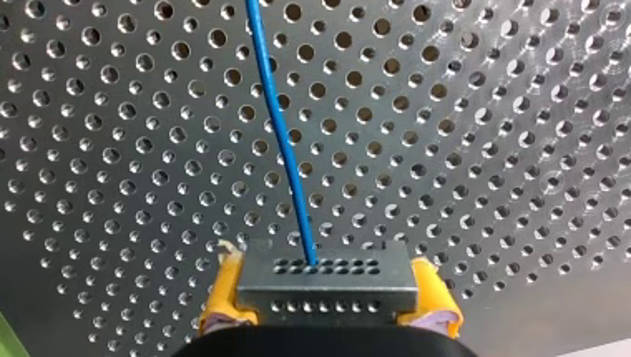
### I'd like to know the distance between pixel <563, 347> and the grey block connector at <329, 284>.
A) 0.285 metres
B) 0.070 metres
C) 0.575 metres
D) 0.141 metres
A) 0.285 metres

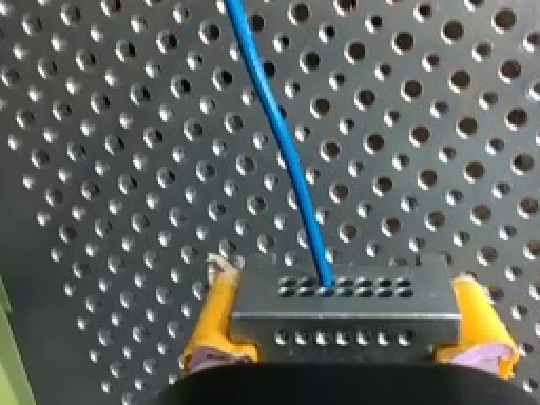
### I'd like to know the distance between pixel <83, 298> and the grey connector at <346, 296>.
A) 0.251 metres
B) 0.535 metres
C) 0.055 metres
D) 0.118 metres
A) 0.251 metres

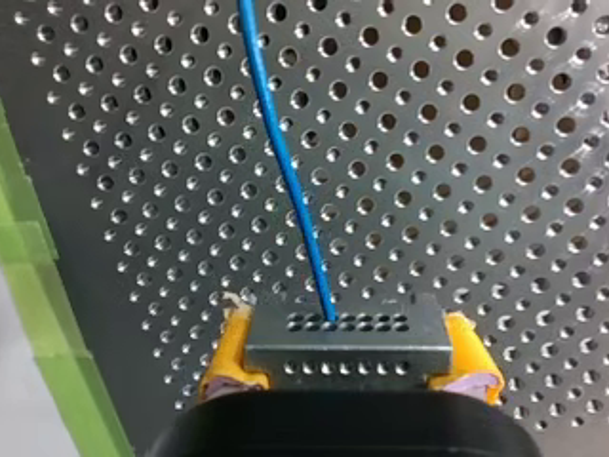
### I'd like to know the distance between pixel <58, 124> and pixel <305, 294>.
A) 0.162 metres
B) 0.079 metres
A) 0.162 metres

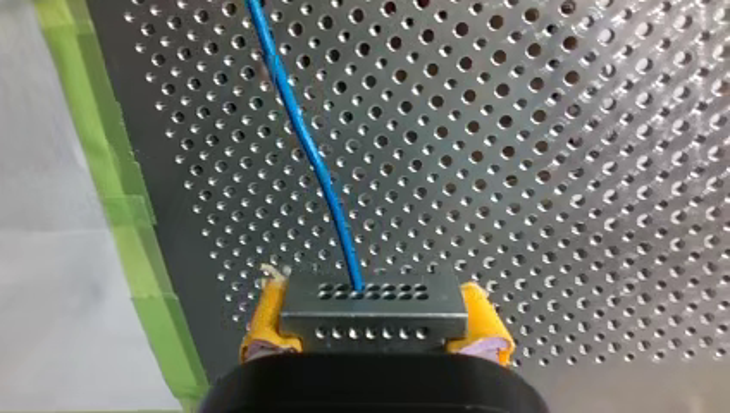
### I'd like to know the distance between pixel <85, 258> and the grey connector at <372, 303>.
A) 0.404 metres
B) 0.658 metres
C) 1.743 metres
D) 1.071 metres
A) 0.404 metres

